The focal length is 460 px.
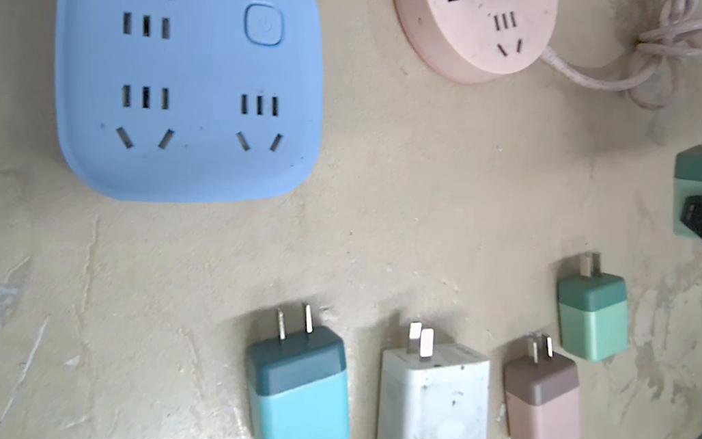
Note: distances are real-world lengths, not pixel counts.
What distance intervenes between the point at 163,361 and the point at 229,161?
0.090 meters

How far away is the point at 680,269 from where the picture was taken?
0.366 meters

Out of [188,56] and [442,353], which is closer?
[188,56]

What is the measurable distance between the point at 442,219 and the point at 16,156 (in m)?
0.194

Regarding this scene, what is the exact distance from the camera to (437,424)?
0.241 metres

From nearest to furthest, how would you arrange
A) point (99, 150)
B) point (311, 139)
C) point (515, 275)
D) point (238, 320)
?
point (99, 150), point (311, 139), point (238, 320), point (515, 275)

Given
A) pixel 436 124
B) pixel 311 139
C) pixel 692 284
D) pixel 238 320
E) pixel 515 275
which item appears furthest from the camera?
pixel 692 284

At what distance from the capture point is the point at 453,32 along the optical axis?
0.753ft

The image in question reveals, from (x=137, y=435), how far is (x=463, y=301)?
0.565ft

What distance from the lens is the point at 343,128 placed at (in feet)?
0.744

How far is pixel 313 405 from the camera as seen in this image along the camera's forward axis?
0.714 ft

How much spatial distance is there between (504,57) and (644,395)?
0.289 meters

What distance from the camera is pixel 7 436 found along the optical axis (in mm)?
195

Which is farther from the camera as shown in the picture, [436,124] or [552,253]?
[552,253]

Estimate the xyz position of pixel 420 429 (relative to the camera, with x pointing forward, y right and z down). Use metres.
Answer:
(0.238, 0.036, 0.097)

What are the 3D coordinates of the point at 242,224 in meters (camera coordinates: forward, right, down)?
(0.214, -0.048, 0.001)

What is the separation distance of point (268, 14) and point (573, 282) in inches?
9.88

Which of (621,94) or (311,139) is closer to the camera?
(311,139)

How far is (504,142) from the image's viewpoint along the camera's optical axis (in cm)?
27.1

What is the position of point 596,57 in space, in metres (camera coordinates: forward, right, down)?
(0.297, 0.172, -0.106)

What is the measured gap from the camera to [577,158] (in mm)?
299

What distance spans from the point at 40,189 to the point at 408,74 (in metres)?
0.168

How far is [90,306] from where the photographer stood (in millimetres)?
197
